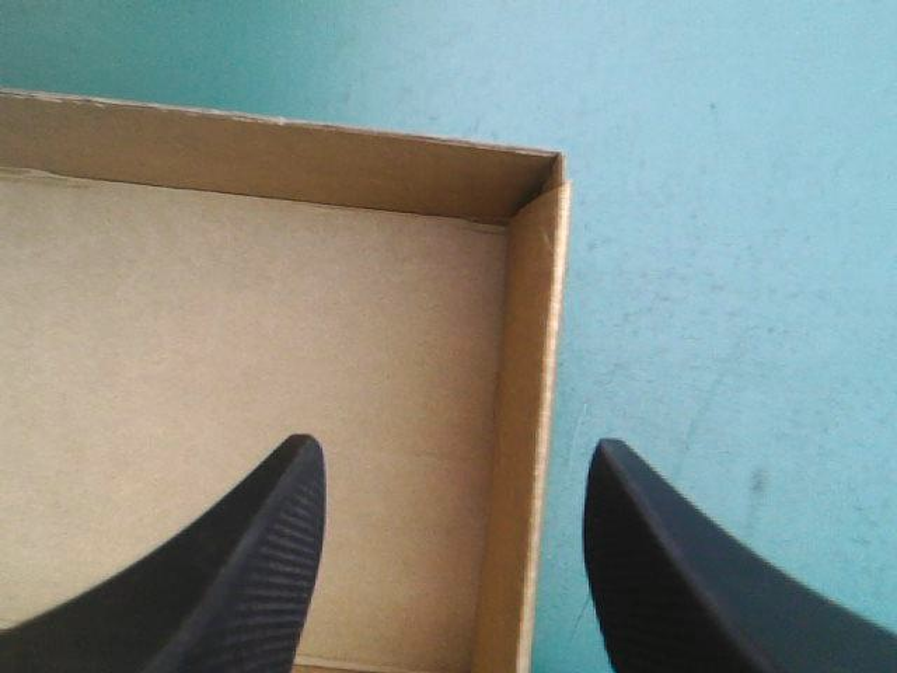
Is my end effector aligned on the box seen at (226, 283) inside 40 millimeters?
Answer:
no
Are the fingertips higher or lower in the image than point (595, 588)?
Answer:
higher
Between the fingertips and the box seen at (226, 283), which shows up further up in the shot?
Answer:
the box seen at (226, 283)
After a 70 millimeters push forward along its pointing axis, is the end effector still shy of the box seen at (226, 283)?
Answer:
yes
